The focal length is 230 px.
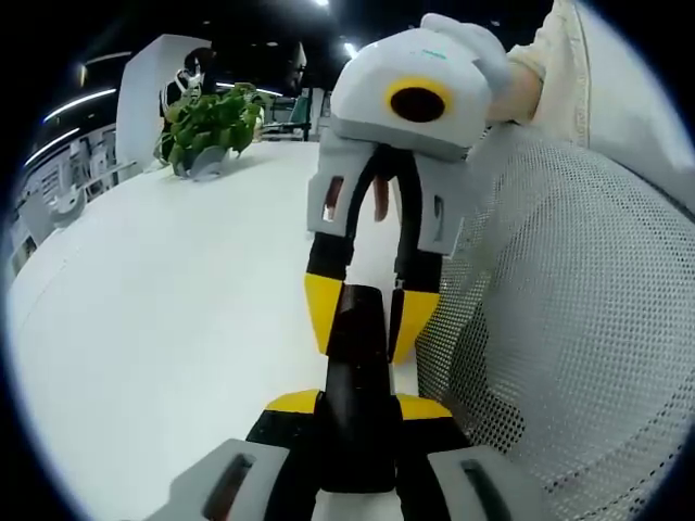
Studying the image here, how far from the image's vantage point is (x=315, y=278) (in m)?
0.120

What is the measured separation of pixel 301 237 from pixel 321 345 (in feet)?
0.576

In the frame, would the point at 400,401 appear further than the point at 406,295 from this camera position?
No

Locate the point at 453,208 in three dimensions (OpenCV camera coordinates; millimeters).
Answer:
(55, -41, 122)

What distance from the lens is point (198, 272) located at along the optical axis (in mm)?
194

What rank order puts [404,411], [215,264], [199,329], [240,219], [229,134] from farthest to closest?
[229,134], [240,219], [215,264], [199,329], [404,411]

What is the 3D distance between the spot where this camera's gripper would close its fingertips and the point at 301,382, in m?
0.038

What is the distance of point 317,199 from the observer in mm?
116

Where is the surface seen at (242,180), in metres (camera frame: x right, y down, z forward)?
(-0.277, -0.233, 0.458)

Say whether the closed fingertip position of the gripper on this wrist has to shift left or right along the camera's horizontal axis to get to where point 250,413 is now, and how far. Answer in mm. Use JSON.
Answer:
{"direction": "left", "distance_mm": 62}

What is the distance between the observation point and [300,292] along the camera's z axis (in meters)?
0.198

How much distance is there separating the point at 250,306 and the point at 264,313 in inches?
0.58

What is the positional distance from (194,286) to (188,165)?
0.529 metres

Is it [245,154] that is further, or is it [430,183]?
[245,154]

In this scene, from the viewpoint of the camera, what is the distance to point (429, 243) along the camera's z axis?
0.404 ft

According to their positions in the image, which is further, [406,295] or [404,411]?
[406,295]

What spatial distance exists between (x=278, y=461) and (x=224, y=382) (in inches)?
3.86

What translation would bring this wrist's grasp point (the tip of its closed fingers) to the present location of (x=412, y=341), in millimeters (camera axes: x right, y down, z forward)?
(34, -13, 6)

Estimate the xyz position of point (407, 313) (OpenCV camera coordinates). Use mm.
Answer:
(27, 19, 127)

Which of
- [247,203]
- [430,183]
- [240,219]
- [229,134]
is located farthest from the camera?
[229,134]

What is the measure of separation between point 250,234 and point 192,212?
0.525 feet

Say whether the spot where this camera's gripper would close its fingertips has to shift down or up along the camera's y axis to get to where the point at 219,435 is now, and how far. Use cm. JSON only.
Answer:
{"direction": "down", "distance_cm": 4.0}

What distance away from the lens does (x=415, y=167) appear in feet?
0.391

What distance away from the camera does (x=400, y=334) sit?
0.129m

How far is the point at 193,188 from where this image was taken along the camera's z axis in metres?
0.404

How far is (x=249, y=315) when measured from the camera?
0.547 ft

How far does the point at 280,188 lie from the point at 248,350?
0.378 m
